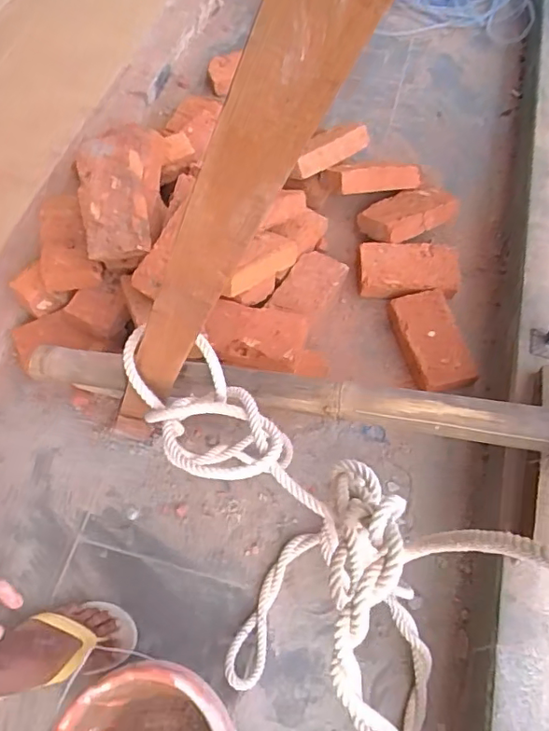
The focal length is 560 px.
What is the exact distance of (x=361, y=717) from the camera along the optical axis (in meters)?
0.48

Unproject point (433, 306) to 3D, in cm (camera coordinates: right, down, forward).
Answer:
(29.3, -10.9, 103.8)

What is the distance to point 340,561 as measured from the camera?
1.858 feet

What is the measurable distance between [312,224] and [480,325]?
0.39 m

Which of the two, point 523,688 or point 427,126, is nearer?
point 523,688

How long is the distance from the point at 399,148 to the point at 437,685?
1040mm

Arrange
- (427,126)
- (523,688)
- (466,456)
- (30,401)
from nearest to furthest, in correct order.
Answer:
(523,688) < (466,456) < (30,401) < (427,126)

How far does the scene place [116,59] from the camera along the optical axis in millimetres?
1388

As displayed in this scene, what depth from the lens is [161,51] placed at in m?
1.46

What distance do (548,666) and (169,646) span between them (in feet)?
1.72

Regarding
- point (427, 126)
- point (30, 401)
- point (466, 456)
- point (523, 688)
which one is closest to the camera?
point (523, 688)

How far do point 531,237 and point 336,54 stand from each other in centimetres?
86.6

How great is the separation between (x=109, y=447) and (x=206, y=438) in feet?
0.58

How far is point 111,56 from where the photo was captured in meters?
1.40

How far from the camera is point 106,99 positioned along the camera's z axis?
51.72 inches

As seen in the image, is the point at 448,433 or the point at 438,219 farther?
the point at 438,219

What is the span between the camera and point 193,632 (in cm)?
86.0

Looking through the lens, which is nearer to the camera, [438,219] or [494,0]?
[438,219]

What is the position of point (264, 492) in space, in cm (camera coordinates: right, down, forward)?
(-1.7, 21.6, 95.7)

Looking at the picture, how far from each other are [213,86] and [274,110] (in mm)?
1239

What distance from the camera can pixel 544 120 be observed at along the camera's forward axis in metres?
1.17

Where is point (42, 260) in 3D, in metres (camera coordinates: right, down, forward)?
(-0.425, -0.192, 1.034)

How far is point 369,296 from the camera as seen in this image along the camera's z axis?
1104mm
